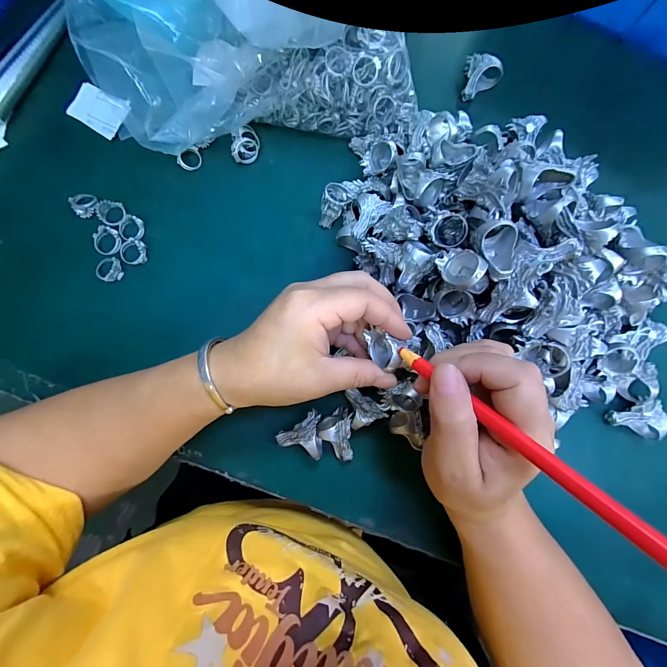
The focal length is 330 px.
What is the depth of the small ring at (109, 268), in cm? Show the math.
Endpoints: (95, 272), (124, 272)
True size ≈ 2.5 cm
Size in the image = 124 − 95 = 29 px
Distance = focal length × true size ÷ size in the image = 330 × 2.5 ÷ 29 = 28.4 cm
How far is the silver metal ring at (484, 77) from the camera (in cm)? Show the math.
Endpoints: (473, 54), (472, 100)
True size ≈ 4.5 cm
Size in the image = √((473 − 472)² + (100 − 54)²) = 46 px
Distance = focal length × true size ÷ size in the image = 330 × 4.5 ÷ 46 = 32.3 cm
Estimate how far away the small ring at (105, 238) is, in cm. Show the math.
Endpoints: (107, 225), (107, 256)
True size ≈ 2.6 cm
Size in the image = 256 − 225 = 31 px
Distance = focal length × true size ÷ size in the image = 330 × 2.6 ÷ 31 = 27.7 cm
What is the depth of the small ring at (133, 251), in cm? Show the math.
Endpoints: (119, 251), (147, 251)
True size ≈ 2.4 cm
Size in the image = 147 − 119 = 28 px
Distance = focal length × true size ÷ size in the image = 330 × 2.4 ÷ 28 = 28.3 cm
